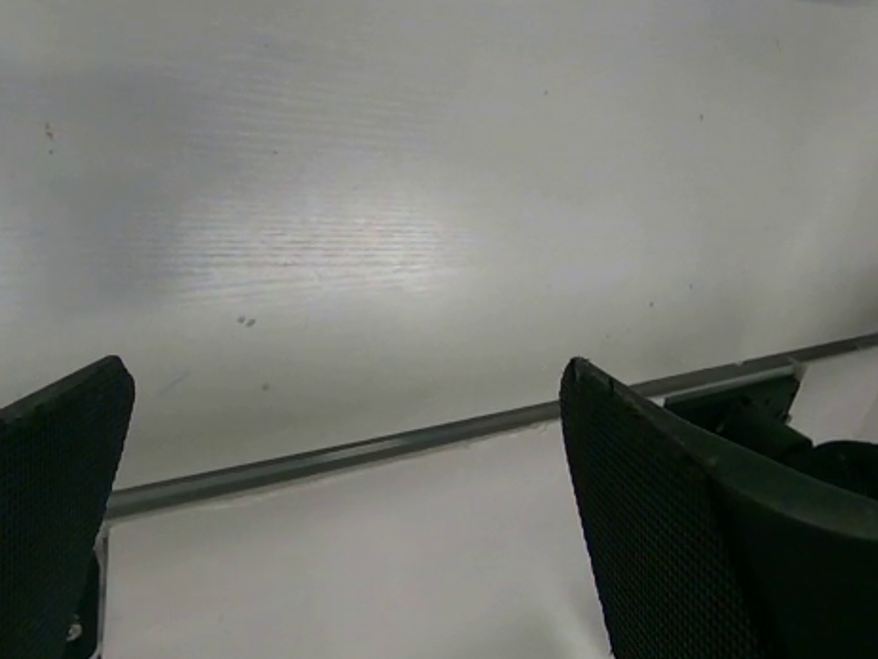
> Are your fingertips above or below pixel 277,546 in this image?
Above.
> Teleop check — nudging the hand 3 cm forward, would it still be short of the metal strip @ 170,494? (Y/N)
Y.
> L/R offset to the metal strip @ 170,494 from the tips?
Left by 9.2 cm.
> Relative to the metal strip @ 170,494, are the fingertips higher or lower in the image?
Higher.
